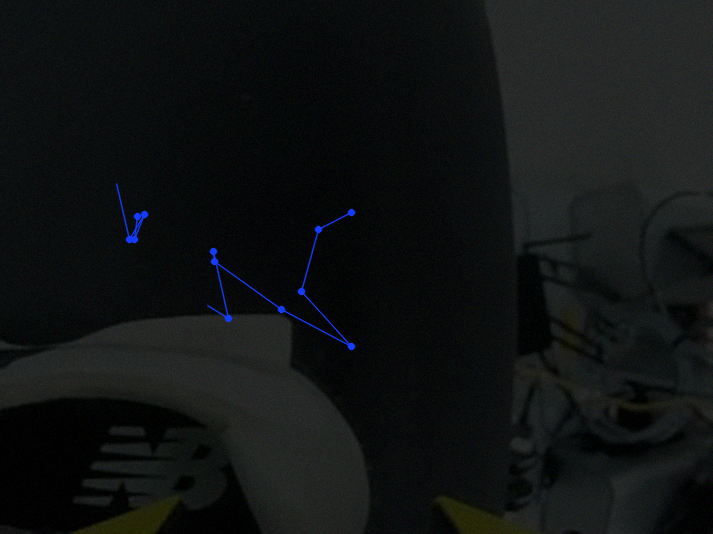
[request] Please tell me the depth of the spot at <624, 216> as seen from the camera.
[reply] 796 mm
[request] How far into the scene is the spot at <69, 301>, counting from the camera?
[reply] 170 mm
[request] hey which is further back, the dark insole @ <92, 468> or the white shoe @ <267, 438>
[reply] The dark insole
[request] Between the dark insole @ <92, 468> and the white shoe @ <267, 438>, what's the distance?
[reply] 88 mm
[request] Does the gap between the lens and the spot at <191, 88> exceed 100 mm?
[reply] Yes
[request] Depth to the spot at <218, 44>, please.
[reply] 190 mm
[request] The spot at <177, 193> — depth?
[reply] 183 mm
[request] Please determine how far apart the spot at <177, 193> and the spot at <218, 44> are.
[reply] 70 mm
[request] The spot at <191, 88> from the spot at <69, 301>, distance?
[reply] 102 mm
